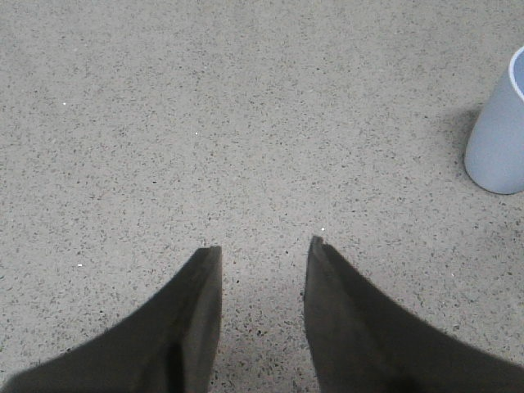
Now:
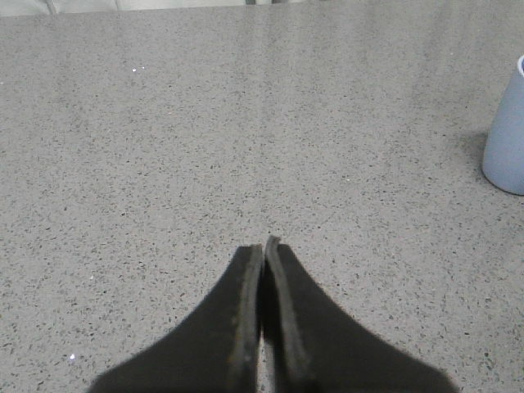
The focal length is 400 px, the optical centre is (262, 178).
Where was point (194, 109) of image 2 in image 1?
[147, 101]
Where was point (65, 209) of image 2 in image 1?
[18, 250]
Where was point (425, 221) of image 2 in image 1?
[398, 235]
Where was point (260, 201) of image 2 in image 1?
[225, 223]
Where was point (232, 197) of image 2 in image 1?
[194, 221]
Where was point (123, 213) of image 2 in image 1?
[79, 251]
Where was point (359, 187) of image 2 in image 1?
[330, 196]
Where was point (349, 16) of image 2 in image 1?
out of view
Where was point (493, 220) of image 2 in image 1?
[470, 228]
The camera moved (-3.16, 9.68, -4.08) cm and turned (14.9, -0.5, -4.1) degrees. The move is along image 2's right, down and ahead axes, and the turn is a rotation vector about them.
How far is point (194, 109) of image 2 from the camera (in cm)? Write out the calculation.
Same point in image 1: (147, 101)
Lens distortion: small
Without the rotation = (147, 101) rotated by (-14.9, 0.5, 4.1) degrees = (155, 198)
Disparity in y = 198 - 109 = 89 px
Pixels from centre = 198 - 178 = 20 px
Depth = (focal length * move down - pixels from centre * move ahead) / disparity = (400 * 9.68 - 20 * (-4.08)) / 89 = (3872 - (-81.6)) / 89 = 3953.6 / 89 = 44.4 cm
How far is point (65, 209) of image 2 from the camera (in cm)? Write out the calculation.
Same point in image 1: (18, 250)
Lens distortion: small
Without the rotation = (18, 250) rotated by (-14.9, 0.5, 4.1) degrees = (-5, 345)
Disparity in y = 345 - 209 = 136 px
Pixels from centre = 345 - 178 = 167 px
Depth = (focal length * move down - pixels from centre * move ahead) / disparity = (400 * 9.68 - 167 * (-4.08)) / 136 = (3872 - (-681.36)) / 136 = 4553.36 / 136 = 33.5 cm
